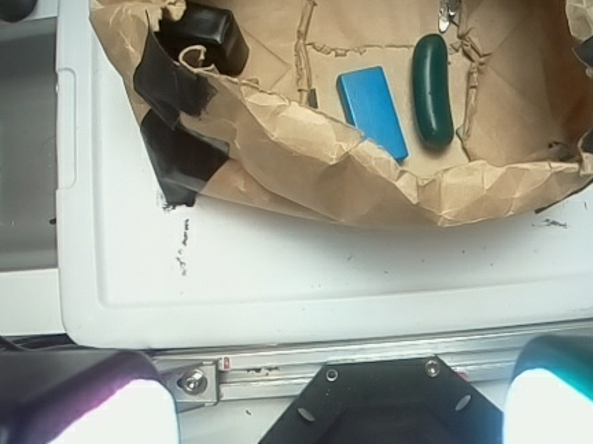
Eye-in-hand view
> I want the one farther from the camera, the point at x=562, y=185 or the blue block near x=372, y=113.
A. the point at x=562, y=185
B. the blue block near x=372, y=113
B.
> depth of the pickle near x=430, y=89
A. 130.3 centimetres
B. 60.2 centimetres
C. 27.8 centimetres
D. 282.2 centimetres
C.
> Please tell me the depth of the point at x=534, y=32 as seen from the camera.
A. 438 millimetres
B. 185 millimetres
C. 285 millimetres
C.
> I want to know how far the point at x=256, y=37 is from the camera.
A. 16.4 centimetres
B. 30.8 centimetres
B.
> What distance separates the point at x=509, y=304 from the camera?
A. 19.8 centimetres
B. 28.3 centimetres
B.
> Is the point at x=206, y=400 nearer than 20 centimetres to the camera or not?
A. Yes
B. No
B.
